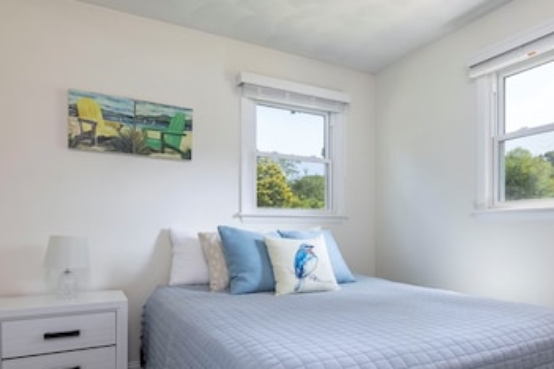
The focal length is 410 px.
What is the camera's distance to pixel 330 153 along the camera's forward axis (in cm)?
364

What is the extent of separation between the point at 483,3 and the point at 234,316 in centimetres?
240

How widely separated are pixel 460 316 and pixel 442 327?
0.70ft

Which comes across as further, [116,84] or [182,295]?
[116,84]

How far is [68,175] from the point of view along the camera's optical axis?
2.76m

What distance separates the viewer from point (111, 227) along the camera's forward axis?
280cm

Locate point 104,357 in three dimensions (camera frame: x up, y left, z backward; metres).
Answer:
(-0.93, 0.90, -2.24)

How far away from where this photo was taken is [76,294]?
2518 millimetres

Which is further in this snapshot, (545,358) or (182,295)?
(182,295)

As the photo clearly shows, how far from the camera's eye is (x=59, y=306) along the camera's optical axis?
2191 mm

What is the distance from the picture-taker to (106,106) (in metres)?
2.87

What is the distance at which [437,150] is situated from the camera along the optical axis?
119 inches

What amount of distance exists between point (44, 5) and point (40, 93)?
53 cm

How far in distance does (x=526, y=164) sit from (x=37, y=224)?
2999mm

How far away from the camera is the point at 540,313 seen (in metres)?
1.57

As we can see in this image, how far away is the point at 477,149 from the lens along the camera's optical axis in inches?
105

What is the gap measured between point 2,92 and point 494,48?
2945 millimetres

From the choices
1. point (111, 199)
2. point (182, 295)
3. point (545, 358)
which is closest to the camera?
point (545, 358)

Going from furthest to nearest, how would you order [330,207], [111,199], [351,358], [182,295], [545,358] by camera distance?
[330,207] > [111,199] > [182,295] > [545,358] > [351,358]

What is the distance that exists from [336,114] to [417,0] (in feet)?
3.97

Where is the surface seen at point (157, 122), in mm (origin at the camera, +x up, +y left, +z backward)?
(394, 775, -2976)

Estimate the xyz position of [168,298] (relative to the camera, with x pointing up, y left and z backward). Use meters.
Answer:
(-0.65, 0.59, -2.34)
